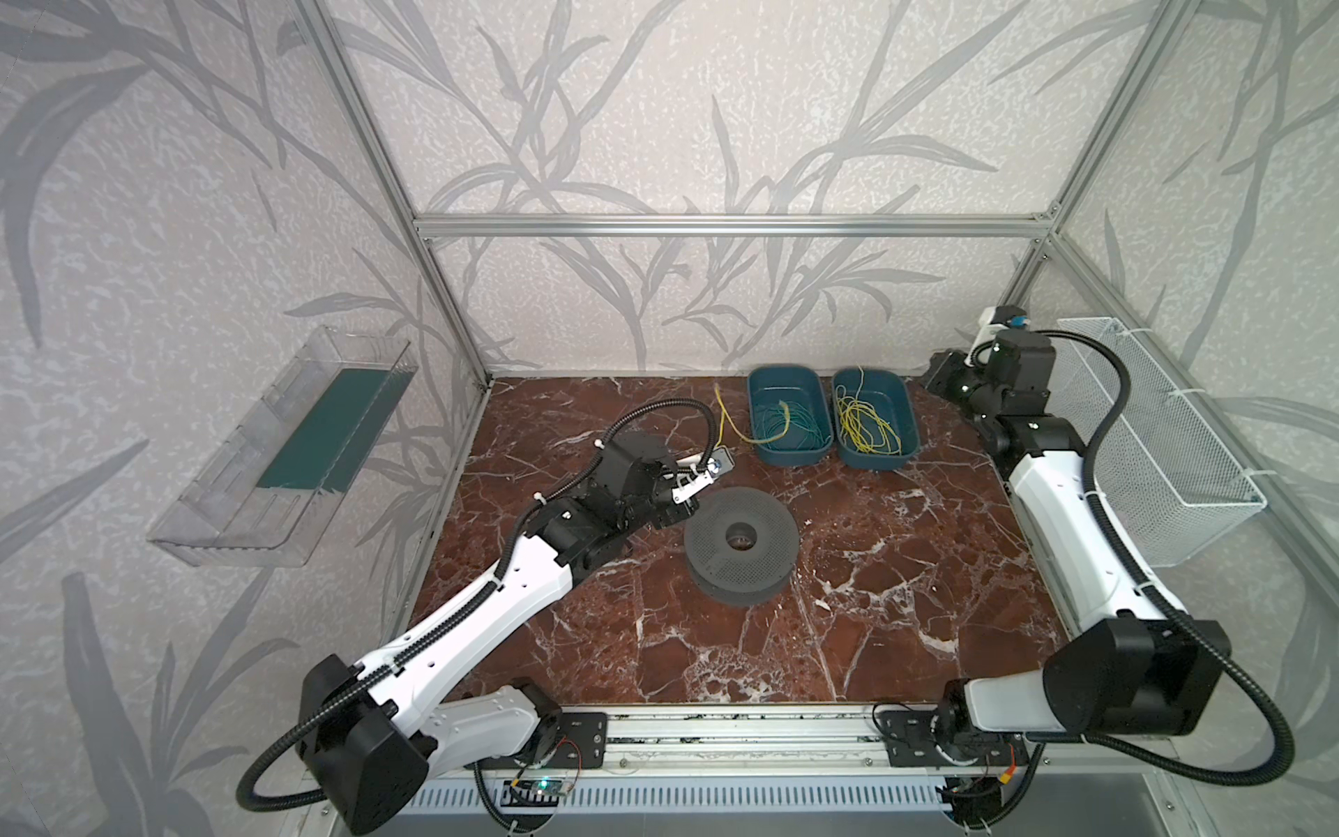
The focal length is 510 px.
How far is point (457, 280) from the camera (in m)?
1.07
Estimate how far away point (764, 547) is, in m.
0.88
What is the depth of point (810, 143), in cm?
87.7
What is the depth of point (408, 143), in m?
0.86
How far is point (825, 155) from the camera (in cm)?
89.4
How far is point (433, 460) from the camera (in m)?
1.08
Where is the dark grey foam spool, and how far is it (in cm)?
(756, 575), 85.3 cm
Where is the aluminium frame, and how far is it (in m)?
(426, 227), 0.960 m
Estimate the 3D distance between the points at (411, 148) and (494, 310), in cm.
34.1
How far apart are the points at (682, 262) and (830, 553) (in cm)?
64.3
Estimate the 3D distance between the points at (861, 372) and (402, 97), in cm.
99.0
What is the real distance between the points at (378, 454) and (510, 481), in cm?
23.9
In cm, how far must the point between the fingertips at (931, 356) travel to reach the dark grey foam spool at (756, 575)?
45.0
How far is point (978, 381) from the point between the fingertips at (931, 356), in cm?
14.7
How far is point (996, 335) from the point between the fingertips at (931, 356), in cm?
20.0
